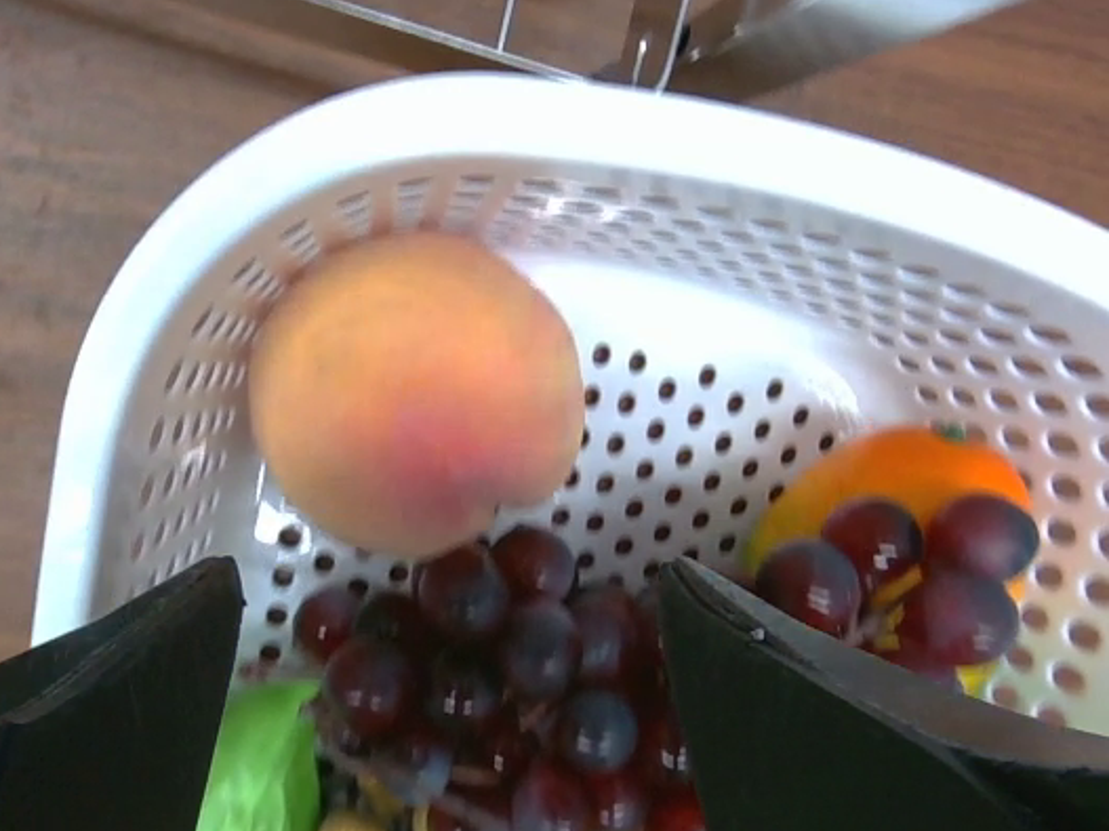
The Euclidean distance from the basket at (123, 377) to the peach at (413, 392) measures 5.0 cm.
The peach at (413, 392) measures 6.5 cm across.
